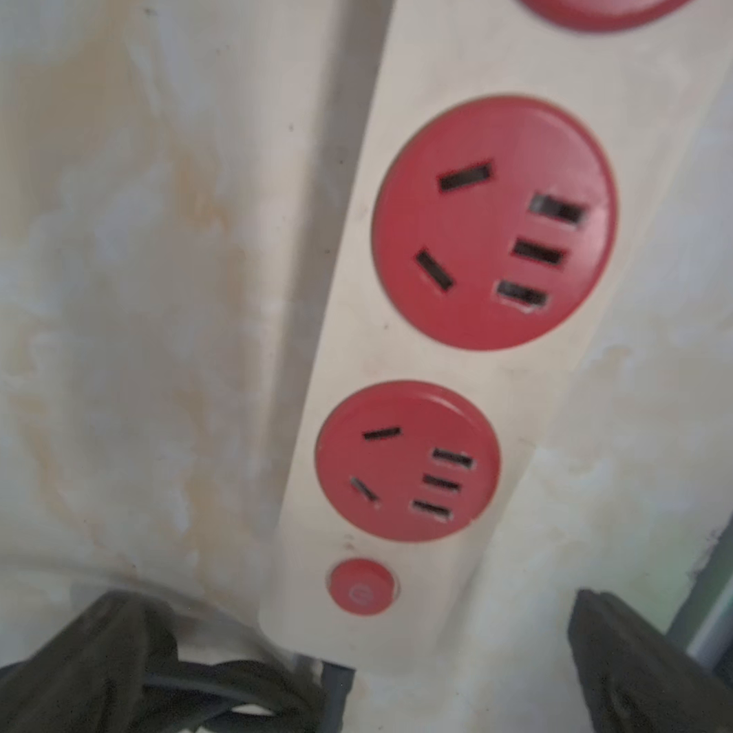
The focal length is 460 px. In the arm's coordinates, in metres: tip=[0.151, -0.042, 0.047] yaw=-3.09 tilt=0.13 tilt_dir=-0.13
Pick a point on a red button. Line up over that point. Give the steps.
Red button: at (361, 587)
Spot straight below the gripper: (346, 561)
Offset right in the image ≈ 0.004 m
Offset up in the image ≈ -0.006 m
Image right, in the arm's axes = (cos(yaw), sin(yaw)) = (cos(-3.09), sin(-3.09)) = (-0.999, -0.052)
Image up, in the arm's axes = (-sin(yaw), cos(yaw)) = (0.052, -0.999)
Move = offset right × image right + offset up × image up = 0.004 × (-0.999, -0.052) + (-0.006) × (0.052, -0.999) = (-0.004, 0.006) m
New position = tip + move = (0.151, -0.042) + (-0.004, 0.006) = (0.147, -0.036) m
Length of the move = √((-0.004)² + 0.006²) = 0.007 m
Lined up before the move (within 0.02 m)? 0.007 < 0.02, so yes
